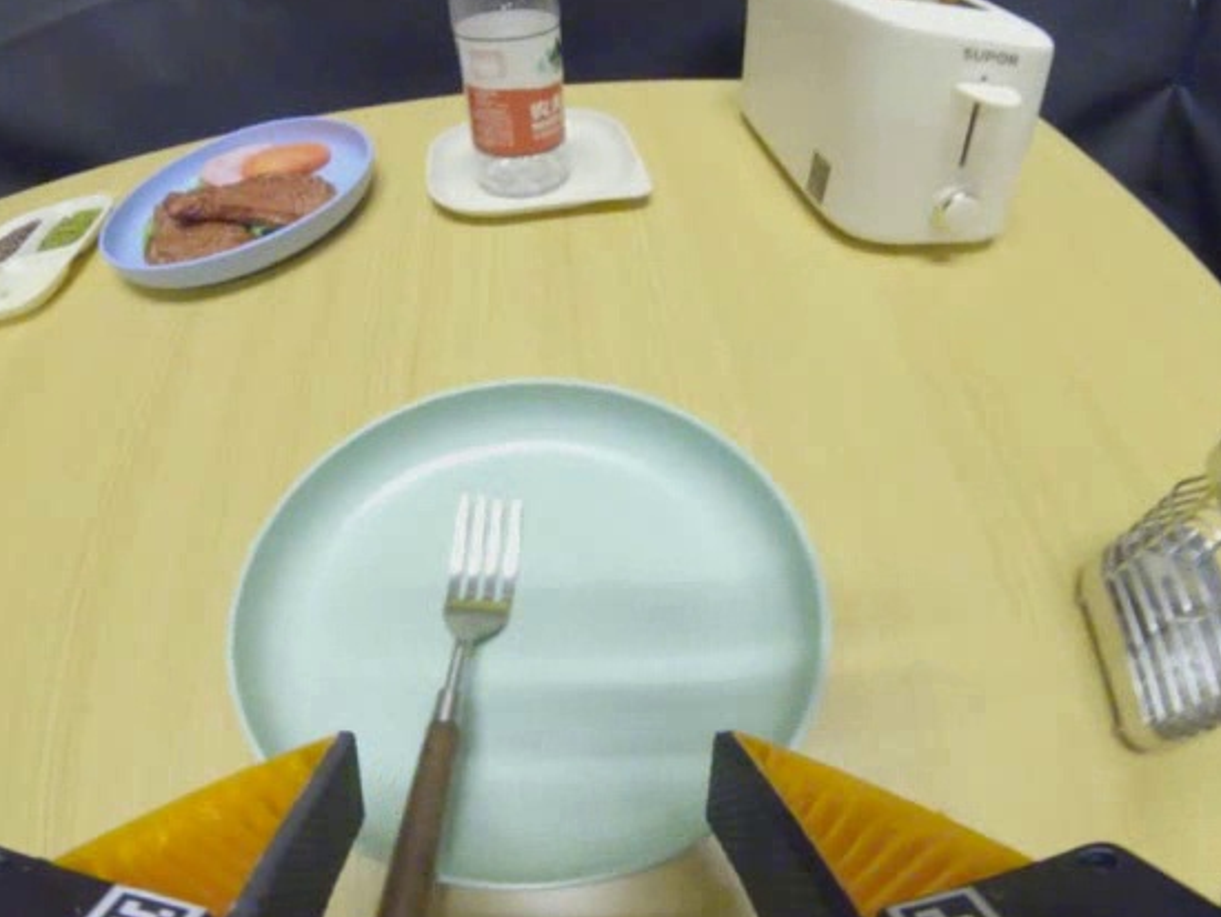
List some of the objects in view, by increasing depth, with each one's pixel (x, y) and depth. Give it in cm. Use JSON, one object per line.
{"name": "light green plate", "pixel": [669, 598], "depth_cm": 25.0}
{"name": "brown meat", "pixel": [169, 243], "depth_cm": 41.6}
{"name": "brown meat", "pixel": [260, 200], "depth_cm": 42.3}
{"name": "white tray", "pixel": [607, 165], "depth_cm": 45.4}
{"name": "blue plate", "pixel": [349, 172], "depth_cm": 46.4}

